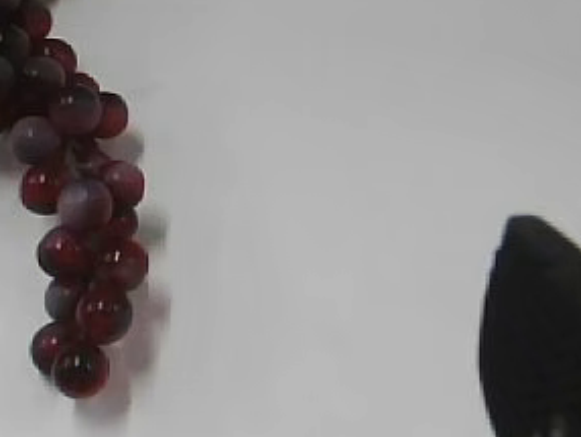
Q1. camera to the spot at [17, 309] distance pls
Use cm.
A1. 34.7

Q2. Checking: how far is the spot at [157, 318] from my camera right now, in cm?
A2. 35.0

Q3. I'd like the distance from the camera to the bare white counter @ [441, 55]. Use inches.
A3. 16.3

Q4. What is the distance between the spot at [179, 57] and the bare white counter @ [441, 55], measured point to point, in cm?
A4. 10.9

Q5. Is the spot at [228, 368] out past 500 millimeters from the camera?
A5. No

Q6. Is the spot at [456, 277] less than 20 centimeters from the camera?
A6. No

